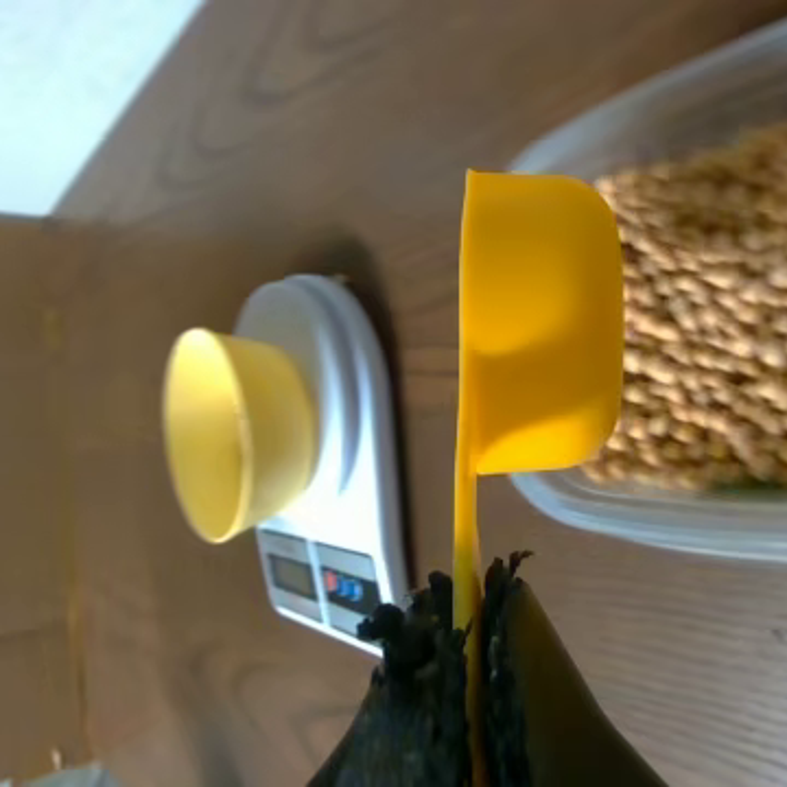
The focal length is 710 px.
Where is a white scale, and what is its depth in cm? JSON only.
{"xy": [331, 538], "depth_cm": 41.6}
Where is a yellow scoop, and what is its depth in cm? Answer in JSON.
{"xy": [538, 248], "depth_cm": 13.3}
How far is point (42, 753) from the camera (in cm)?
101.1
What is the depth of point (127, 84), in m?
0.692
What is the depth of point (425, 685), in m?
0.073
